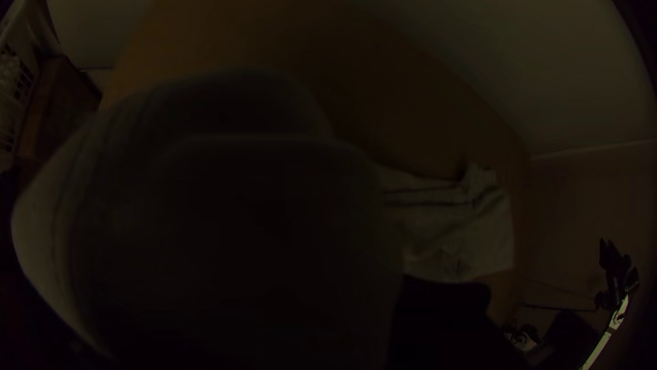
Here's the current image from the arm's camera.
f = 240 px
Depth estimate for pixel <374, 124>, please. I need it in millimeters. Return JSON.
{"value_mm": 272}

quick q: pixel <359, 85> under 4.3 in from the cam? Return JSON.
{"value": false}

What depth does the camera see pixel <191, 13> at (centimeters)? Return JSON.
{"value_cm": 18.4}

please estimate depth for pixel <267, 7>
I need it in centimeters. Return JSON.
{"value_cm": 22.6}

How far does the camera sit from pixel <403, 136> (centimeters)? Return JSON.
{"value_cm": 29.3}

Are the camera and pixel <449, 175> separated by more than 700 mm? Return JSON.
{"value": false}

